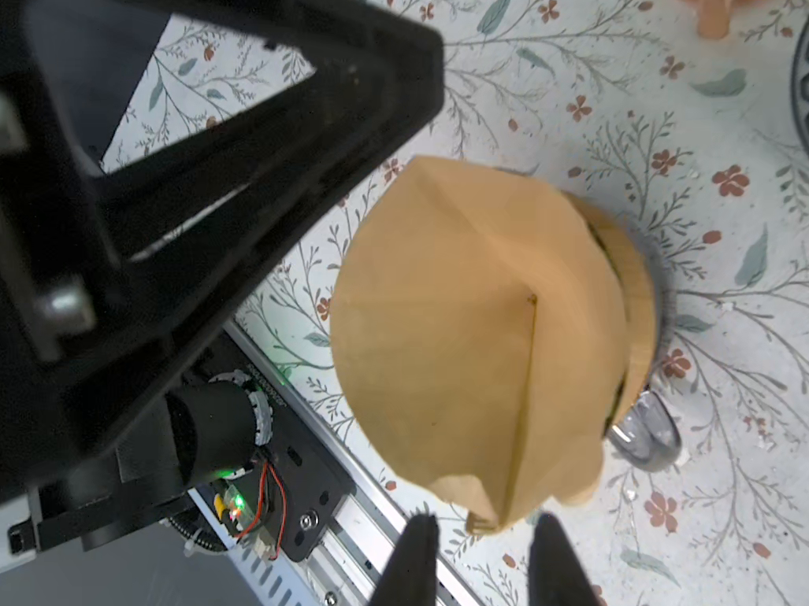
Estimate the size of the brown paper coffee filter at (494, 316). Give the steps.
Real size ≈ 9.0 cm
Edge pixels: (418, 483), (554, 188)
Size in the image = √((554 - 418)² + (483 - 188)²) = 325 px
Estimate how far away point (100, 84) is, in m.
0.50
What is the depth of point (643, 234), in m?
0.30
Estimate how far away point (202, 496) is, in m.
0.41
